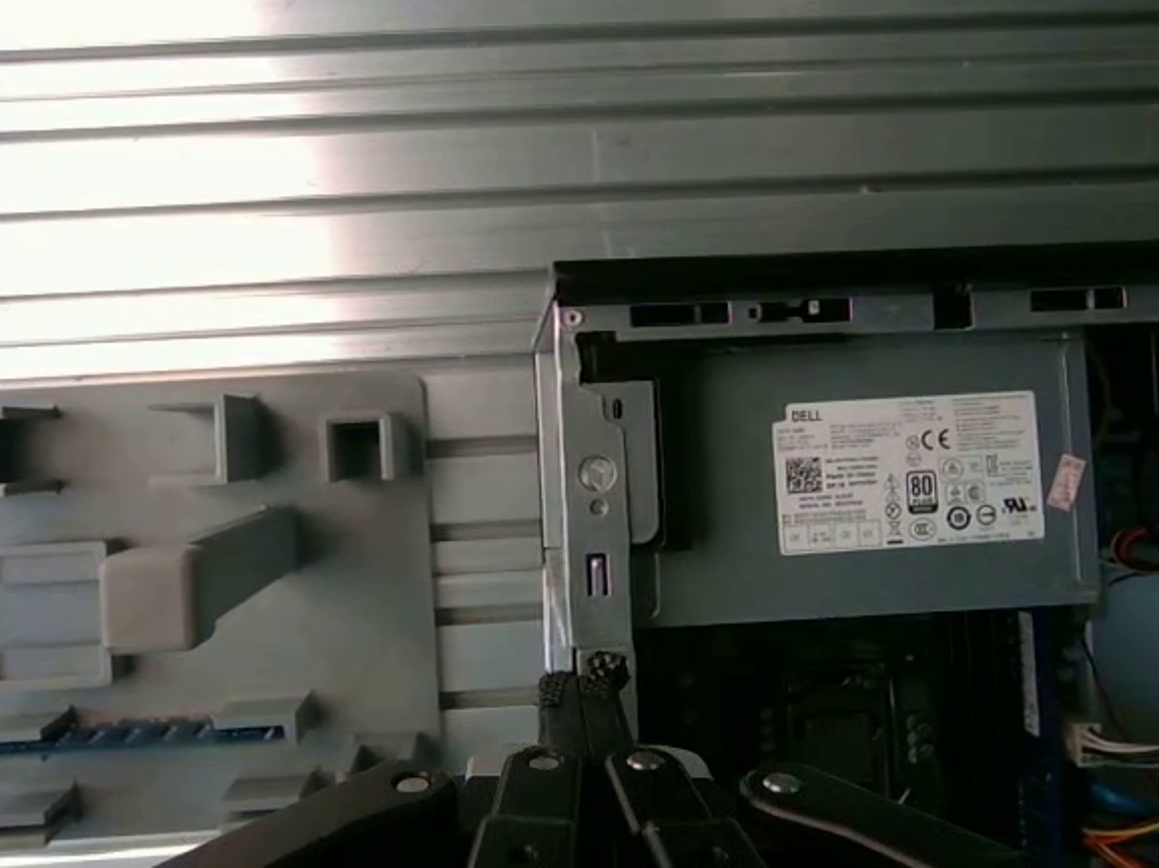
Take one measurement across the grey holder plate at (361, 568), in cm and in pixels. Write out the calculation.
Real size ~ 20.7 cm
Edge pixels: (172, 383), (200, 829)
Apparent size = sqrt((200 - 172)**2 + (829 - 383)**2) = 447 px
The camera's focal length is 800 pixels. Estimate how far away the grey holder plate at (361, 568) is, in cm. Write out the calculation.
Depth = focal length * real size / apparent size = 800 * 20.7 / 447 = 37.0 cm
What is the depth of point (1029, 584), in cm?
22.5
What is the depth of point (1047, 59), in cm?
39.3
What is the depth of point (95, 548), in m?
0.35
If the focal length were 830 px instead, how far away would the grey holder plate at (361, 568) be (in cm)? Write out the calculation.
Depth = focal length * real size / apparent size = 830 * 20.7 / 447 = 38.4 cm
